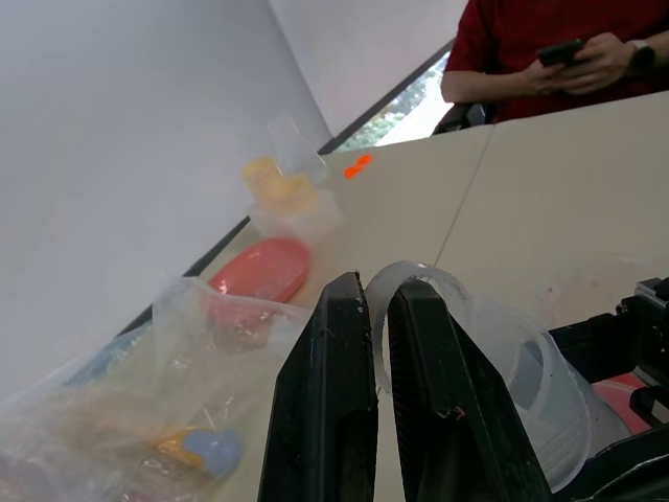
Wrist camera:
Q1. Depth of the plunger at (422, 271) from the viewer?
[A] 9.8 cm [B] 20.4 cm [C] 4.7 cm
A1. A

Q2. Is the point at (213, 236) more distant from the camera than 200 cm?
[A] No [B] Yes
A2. A

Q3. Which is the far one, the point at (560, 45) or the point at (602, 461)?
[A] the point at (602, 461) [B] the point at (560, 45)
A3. B

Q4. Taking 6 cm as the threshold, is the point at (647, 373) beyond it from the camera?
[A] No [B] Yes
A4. B

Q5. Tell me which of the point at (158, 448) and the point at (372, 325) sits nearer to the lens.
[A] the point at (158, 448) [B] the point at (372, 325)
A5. B

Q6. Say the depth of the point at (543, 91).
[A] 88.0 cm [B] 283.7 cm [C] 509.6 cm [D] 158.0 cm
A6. A

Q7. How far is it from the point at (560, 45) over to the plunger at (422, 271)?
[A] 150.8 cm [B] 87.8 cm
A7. B

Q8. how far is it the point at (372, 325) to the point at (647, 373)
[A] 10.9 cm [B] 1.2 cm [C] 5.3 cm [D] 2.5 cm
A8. A

